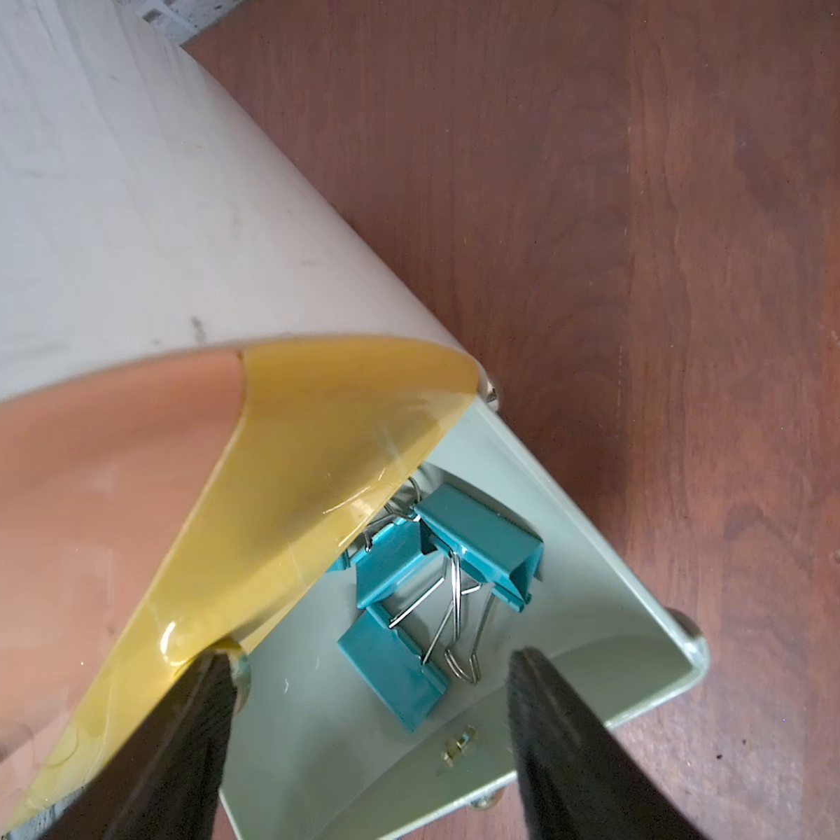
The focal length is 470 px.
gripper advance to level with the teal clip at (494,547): 3.4 in
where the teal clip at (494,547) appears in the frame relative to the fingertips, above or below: above
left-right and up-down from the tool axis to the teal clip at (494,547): 1.9 in to the right, 1.7 in down
